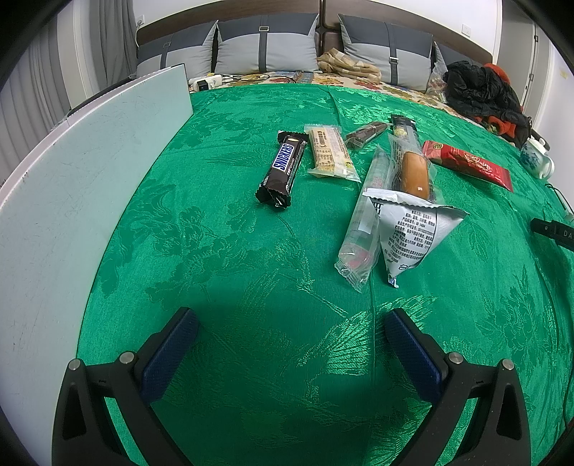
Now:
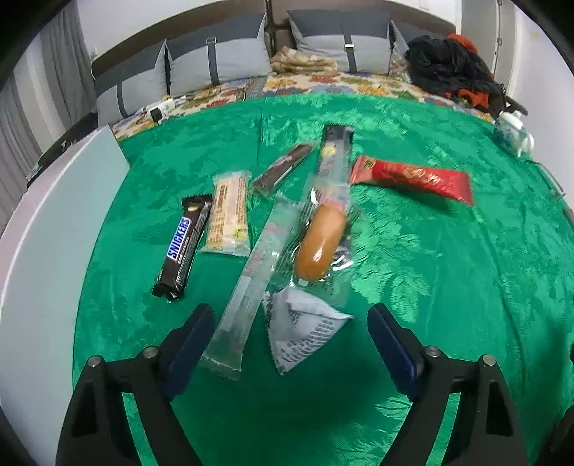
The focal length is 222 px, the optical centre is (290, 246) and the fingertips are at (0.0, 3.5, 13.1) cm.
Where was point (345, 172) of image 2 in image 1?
[418, 148]
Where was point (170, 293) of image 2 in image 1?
[277, 200]
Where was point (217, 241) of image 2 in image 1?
[329, 165]
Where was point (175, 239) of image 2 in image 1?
[279, 156]
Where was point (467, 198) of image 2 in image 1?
[508, 187]
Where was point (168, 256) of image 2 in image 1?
[274, 167]
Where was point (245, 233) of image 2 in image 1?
[353, 166]
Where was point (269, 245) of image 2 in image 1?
[384, 175]
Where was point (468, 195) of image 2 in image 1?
[509, 186]
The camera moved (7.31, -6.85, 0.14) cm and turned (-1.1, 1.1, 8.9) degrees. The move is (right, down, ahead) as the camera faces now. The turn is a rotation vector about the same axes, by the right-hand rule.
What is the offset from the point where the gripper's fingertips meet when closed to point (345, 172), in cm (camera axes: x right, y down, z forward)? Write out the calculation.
Same point in image 1: (418, 148)
Lens distortion: too large to triangulate
Estimated depth ~ 20.7 cm
Right of the camera ~ 5.5 cm
Down from the camera ~ -7.4 cm
From the fingertips = (right, down, depth) - fingertips = (5.5, -7.4, 20.7) - (0.0, 3.5, 13.1) = (5.5, -10.9, 7.6) cm
Between the fingers? no
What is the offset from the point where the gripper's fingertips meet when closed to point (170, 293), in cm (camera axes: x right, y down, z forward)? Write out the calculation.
Same point in image 1: (277, 200)
Lens distortion: too large to triangulate
Estimated depth ~ 14.8 cm
Right of the camera ~ -9.1 cm
Down from the camera ~ 3.6 cm
From the fingertips = (right, down, depth) - fingertips = (-9.1, 3.6, 14.8) - (0.0, 3.5, 13.1) = (-9.1, 0.1, 1.7) cm
Between the fingers? no
